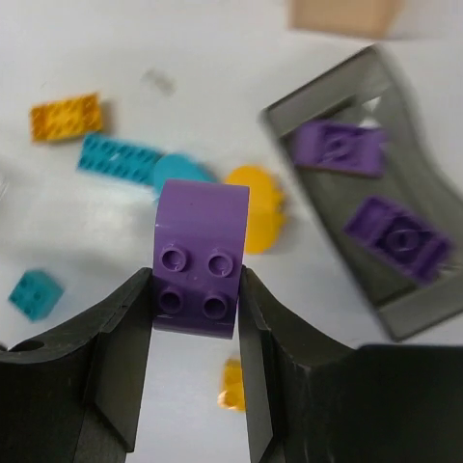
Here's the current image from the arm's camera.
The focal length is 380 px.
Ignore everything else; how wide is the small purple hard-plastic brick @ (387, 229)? roughly 3.3 cm
